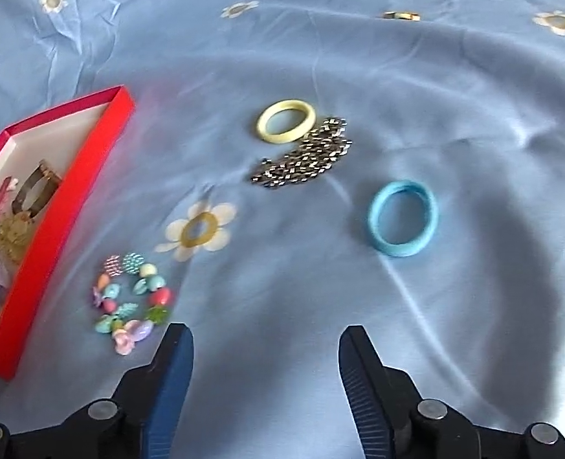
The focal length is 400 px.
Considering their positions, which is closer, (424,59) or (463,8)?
(424,59)

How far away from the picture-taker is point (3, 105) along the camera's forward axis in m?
0.55

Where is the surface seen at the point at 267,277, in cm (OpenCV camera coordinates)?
(-0.7, 2.3, 18.9)

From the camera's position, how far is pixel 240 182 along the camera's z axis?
0.24 metres

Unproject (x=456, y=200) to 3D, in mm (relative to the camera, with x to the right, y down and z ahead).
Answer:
(84, -14, 179)

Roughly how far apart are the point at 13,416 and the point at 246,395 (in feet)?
0.49

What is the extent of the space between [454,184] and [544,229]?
0.05 m

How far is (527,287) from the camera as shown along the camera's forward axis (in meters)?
0.14

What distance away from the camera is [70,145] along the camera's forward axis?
0.36 m

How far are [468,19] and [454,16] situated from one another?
0.01 m

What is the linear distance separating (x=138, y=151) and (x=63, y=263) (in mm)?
112

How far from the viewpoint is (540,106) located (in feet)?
0.63

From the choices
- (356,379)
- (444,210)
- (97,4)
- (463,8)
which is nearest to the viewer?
(356,379)

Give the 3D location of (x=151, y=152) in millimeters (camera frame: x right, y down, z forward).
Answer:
(-104, -62, 302)

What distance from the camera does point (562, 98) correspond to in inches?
7.24

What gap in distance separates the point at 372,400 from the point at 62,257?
0.820ft

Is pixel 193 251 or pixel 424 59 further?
pixel 424 59

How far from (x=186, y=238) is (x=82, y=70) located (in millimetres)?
436

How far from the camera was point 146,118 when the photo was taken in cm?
34.2

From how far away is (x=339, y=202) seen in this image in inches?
8.06

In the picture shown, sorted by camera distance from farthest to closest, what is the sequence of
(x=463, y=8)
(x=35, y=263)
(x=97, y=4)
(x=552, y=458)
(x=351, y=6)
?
(x=97, y=4)
(x=351, y=6)
(x=463, y=8)
(x=35, y=263)
(x=552, y=458)

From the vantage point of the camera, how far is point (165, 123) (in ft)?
1.05

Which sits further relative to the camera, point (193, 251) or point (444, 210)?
point (193, 251)
